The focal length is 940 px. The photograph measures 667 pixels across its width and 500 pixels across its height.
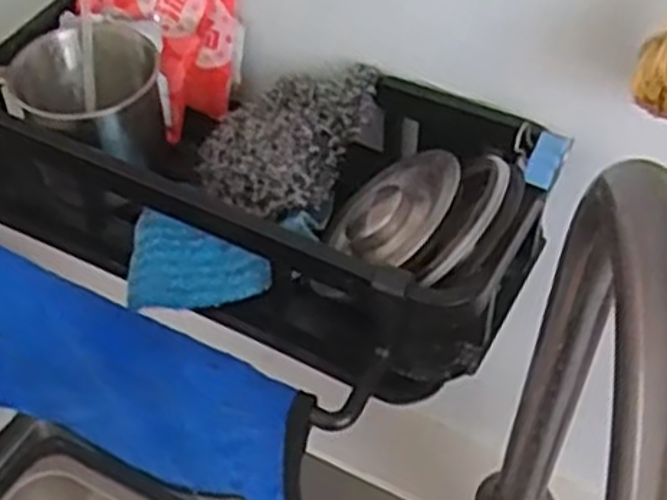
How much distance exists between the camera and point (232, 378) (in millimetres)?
392

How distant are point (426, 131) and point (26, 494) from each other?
37.8 centimetres

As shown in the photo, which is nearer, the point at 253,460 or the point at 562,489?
the point at 253,460

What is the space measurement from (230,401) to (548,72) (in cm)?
26.0

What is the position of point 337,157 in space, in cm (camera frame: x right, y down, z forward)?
(0.2, -4.5, 46.3)

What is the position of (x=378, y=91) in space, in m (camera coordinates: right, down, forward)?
(0.022, -0.079, 0.469)

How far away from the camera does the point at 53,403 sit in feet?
1.57

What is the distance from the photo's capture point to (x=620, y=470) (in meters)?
0.21

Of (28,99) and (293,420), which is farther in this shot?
(28,99)

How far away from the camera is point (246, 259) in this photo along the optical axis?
45.0cm

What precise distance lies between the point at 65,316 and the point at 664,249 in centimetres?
28.4

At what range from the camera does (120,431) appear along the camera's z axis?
0.46 m

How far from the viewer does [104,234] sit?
474 millimetres

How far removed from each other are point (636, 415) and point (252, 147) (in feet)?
0.89

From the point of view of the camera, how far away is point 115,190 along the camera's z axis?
1.611 feet

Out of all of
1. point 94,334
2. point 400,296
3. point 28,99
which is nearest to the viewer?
point 400,296

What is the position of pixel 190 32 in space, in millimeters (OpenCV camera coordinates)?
(-75, -114, 494)

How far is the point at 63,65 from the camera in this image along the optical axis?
0.48 meters

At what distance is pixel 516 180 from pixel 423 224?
1.75 inches

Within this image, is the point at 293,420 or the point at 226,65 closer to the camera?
the point at 293,420

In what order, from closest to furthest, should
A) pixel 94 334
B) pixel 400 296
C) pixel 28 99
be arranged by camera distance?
pixel 400 296
pixel 94 334
pixel 28 99

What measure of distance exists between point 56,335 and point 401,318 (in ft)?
0.54

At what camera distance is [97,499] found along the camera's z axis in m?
0.70
